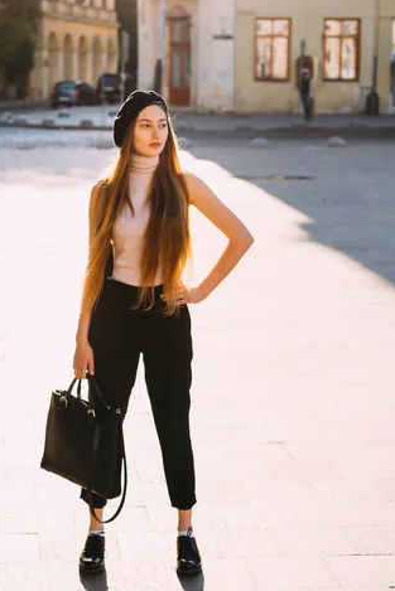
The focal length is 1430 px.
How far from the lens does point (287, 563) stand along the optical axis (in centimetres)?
490

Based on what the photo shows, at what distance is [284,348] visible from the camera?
28.5 feet

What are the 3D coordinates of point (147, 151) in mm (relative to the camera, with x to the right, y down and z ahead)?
(-163, -465, 4621)

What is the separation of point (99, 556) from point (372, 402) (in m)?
2.84

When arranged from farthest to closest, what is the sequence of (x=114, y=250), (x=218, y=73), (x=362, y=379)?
(x=218, y=73) → (x=362, y=379) → (x=114, y=250)

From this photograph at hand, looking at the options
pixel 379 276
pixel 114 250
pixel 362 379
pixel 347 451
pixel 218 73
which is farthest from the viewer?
pixel 218 73

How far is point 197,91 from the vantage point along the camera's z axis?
4806 cm

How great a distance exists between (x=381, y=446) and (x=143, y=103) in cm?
247

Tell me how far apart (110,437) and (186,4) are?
44.2 metres

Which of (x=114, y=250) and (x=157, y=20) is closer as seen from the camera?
(x=114, y=250)

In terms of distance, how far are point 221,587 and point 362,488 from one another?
129cm

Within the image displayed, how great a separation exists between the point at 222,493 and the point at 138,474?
1.38 ft

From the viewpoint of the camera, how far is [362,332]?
929 centimetres

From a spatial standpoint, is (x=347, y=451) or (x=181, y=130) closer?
(x=347, y=451)

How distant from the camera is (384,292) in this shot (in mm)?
10887

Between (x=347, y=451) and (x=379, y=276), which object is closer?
(x=347, y=451)

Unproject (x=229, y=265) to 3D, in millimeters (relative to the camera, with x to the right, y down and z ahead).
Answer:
(106, -102, 4812)

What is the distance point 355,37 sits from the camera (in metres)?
47.3

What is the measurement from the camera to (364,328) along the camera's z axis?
30.9ft

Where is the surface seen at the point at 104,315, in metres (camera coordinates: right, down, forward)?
(-0.31, 0.07, 4.74)

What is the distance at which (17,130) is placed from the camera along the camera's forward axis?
128ft

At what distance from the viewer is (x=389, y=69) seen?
47.4m

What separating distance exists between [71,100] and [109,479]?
2268 inches
